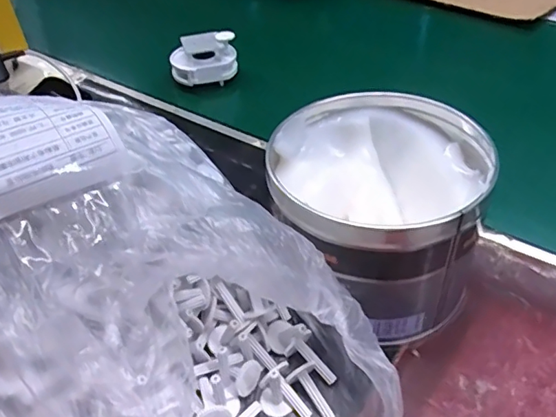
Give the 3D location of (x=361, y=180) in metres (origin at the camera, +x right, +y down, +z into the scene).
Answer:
(0.054, -0.018, 0.343)

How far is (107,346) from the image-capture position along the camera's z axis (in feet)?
0.836

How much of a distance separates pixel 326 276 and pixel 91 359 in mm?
119

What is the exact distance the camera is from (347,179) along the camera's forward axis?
337 mm

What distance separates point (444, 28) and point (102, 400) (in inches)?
25.28

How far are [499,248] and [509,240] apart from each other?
0.012 m

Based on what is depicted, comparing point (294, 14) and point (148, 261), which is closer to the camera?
point (148, 261)

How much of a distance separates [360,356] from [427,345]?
0.085m

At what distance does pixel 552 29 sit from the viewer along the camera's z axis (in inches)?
25.78

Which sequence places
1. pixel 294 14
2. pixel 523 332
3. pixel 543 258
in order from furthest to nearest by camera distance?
pixel 294 14 > pixel 543 258 > pixel 523 332

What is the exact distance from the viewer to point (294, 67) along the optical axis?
3.029ft

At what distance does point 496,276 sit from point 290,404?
0.539 ft

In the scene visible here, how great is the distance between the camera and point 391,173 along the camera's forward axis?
351mm

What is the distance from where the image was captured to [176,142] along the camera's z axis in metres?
0.342

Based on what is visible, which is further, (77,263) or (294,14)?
(294,14)

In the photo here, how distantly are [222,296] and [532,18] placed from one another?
0.547 metres

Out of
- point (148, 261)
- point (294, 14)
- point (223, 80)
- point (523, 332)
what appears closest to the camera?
point (148, 261)

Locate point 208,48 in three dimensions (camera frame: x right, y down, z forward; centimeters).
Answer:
(-7.4, -17.1, 55.5)

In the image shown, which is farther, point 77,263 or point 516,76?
point 516,76

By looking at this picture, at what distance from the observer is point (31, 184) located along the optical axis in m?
0.239

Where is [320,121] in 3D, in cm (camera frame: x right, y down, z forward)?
(2.8, -5.8, 35.0)

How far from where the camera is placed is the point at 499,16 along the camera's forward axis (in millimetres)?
666

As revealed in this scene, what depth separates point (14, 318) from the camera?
229 millimetres
